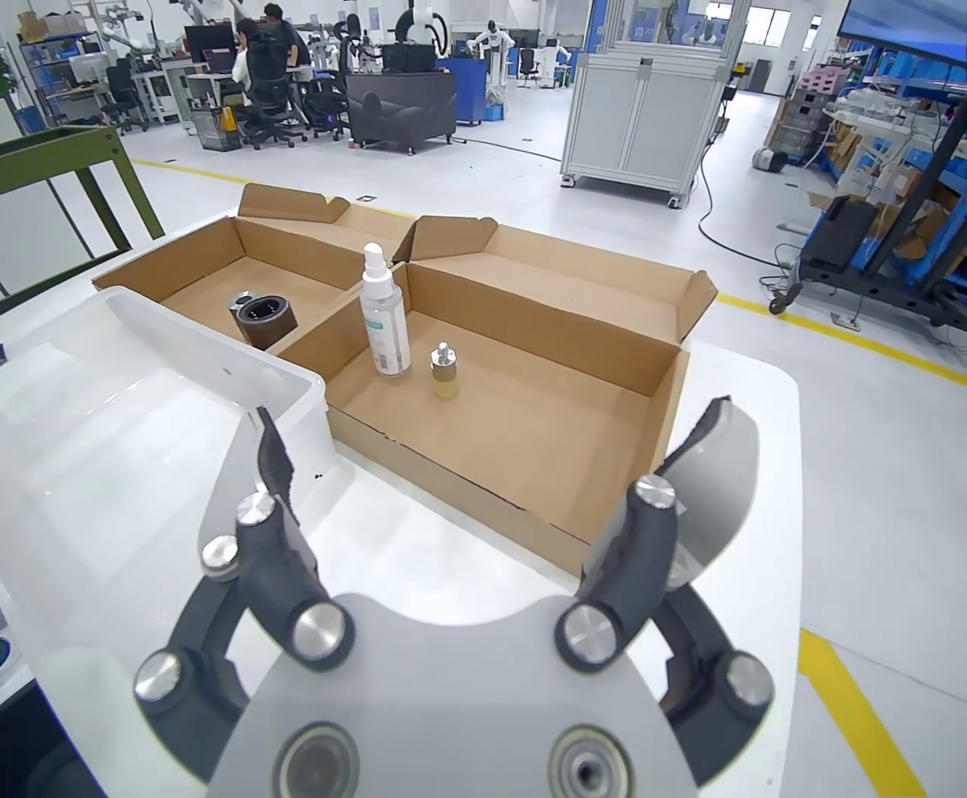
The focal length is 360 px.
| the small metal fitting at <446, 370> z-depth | 34.9 cm. |
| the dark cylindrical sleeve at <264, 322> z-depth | 35.4 cm. |
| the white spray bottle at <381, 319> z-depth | 34.0 cm. |
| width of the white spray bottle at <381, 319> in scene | 3.8 cm. |
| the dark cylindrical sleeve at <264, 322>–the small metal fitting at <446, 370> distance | 18.4 cm. |
